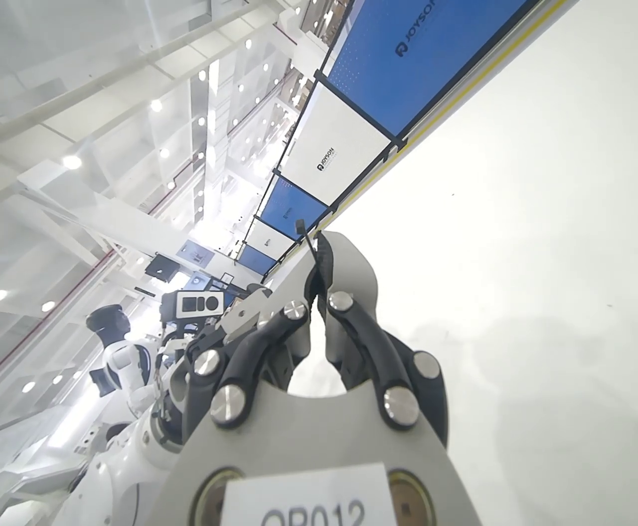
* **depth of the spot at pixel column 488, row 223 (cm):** 21.4
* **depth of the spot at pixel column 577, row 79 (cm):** 20.7
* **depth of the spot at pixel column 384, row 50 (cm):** 176.4
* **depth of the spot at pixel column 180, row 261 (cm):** 491.7
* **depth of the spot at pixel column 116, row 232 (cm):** 448.1
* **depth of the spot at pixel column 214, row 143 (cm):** 656.8
